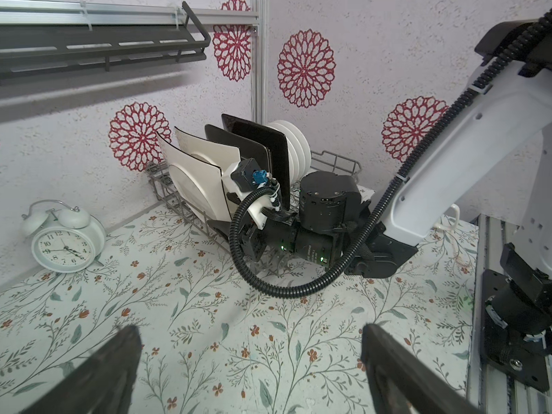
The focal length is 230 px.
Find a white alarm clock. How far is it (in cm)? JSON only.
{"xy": [70, 235], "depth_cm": 44.3}
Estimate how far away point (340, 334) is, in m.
0.382
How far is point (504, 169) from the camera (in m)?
0.554
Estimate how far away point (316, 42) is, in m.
0.696
